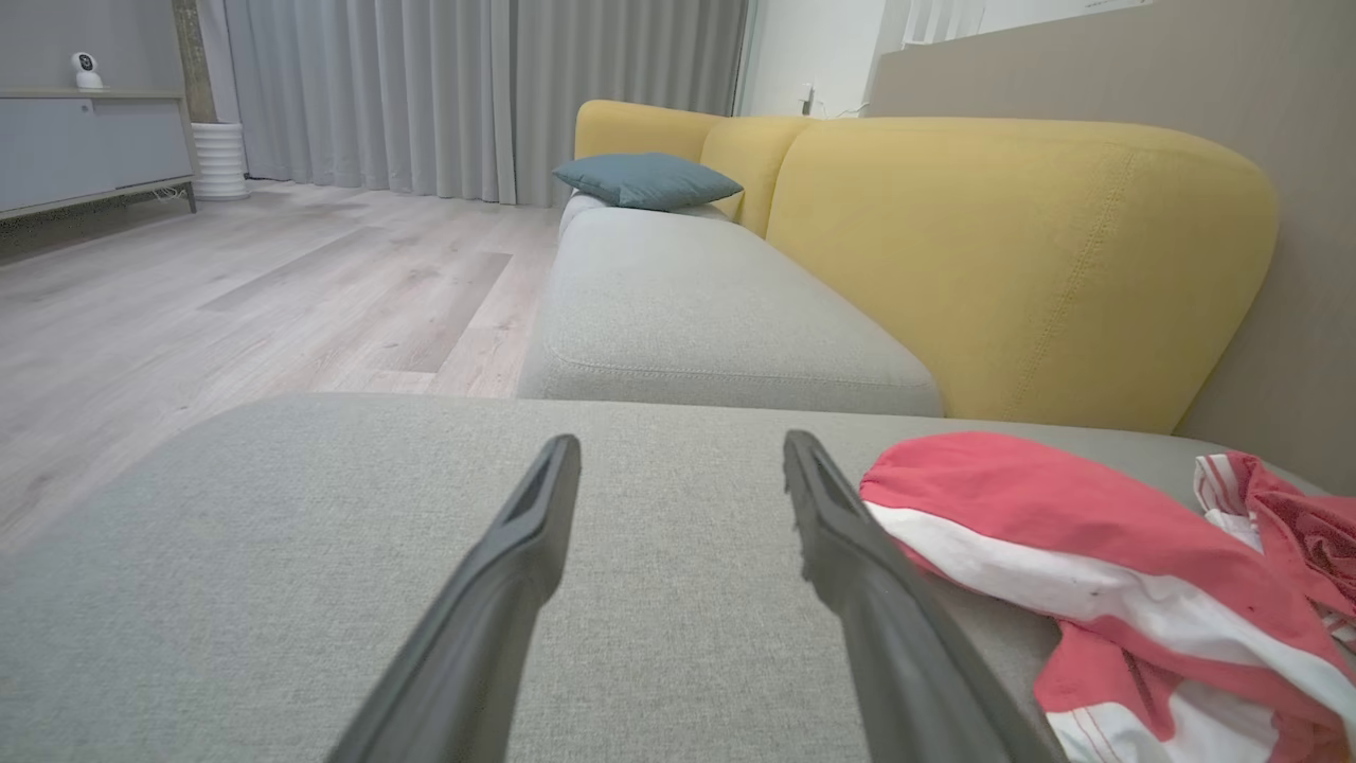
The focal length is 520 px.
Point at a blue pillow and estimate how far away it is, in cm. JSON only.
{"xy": [642, 181], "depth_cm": 158.2}
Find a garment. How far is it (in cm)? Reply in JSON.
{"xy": [1198, 674], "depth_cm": 20.3}
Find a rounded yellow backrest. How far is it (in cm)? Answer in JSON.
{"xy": [1047, 247], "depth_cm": 59.7}
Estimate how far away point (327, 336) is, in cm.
131.8
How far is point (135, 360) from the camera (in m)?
1.088
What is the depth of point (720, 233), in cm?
131.1
